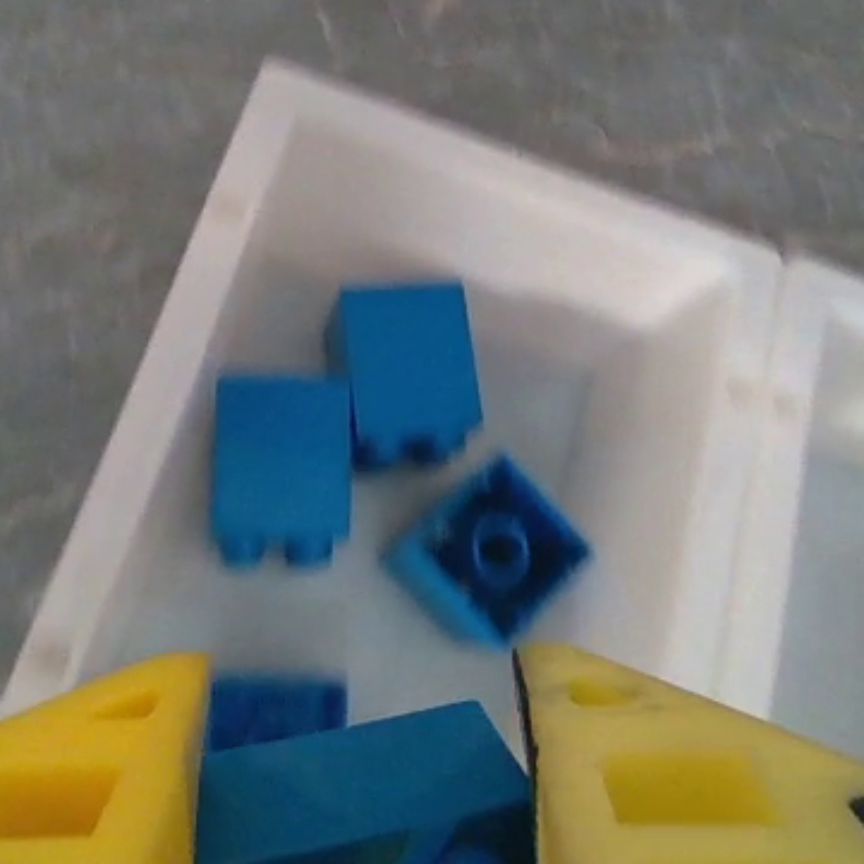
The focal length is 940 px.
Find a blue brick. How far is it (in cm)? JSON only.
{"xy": [290, 700], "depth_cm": 21.0}
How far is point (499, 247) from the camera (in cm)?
21.9
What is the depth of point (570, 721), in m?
0.074
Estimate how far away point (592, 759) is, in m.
0.069
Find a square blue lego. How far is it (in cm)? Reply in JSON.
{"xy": [278, 424], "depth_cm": 21.9}
